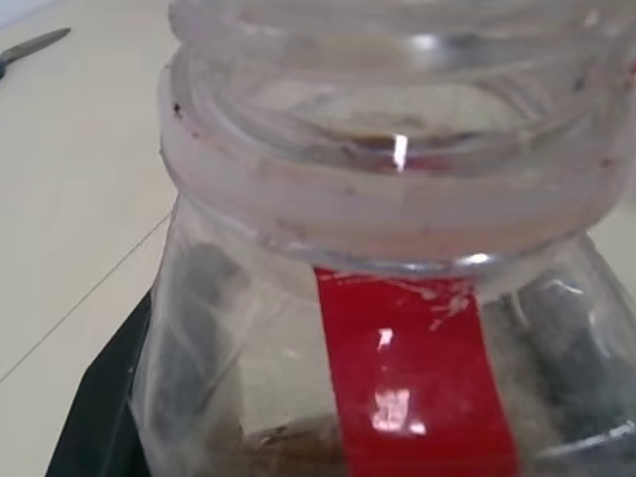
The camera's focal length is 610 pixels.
* **distance camera to pixel x=116, y=294:** 28.7 cm
* **pixel x=73, y=431 or pixel x=74, y=315 farther away:** pixel x=74, y=315
* **pixel x=64, y=335 distance from viewpoint:** 26.7 cm
* **dist pixel x=64, y=335 to pixel x=73, y=431:** 22.1 cm
